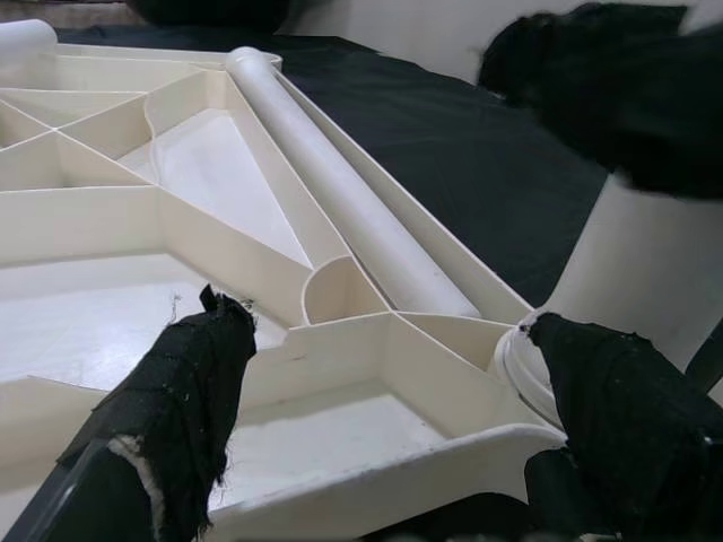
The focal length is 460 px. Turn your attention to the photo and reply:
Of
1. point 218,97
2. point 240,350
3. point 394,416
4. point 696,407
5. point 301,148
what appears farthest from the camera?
point 218,97

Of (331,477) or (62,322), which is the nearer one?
(331,477)

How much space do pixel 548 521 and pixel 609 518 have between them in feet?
0.044

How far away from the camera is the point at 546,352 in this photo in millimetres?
101

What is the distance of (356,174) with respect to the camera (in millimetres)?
310

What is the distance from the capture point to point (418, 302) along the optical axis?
211mm

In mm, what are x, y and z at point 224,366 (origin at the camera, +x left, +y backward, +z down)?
(26, -85, 17)

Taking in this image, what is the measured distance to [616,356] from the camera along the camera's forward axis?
7.9cm

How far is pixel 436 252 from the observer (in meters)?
0.251

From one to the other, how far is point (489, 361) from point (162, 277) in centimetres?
15.8

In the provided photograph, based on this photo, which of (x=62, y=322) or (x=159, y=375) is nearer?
(x=159, y=375)

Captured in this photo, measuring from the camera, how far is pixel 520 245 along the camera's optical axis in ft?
1.026

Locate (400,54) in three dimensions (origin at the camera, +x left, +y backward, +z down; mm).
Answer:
(-60, -826, -387)

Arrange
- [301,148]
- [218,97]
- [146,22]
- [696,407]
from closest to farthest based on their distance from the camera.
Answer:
1. [696,407]
2. [301,148]
3. [218,97]
4. [146,22]

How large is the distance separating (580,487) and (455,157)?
1.341 feet

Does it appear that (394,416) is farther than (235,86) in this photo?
No

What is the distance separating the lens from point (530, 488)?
96mm

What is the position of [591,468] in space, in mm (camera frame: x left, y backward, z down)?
(-39, -80, 34)

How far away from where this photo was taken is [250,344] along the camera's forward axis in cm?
10.2

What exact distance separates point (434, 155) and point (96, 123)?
287 millimetres

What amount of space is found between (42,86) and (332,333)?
0.406m

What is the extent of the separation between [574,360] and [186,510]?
0.072 m

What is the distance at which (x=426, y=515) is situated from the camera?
0.131m
